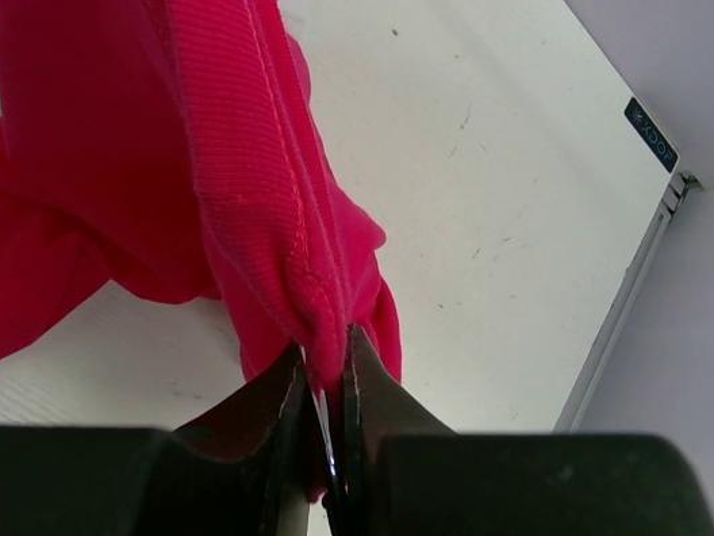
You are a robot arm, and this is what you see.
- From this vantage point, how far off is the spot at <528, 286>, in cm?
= 56
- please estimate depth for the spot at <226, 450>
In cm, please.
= 7
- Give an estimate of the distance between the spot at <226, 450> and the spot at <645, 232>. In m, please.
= 0.70
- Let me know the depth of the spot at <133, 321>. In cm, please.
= 38
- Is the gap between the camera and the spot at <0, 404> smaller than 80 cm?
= yes
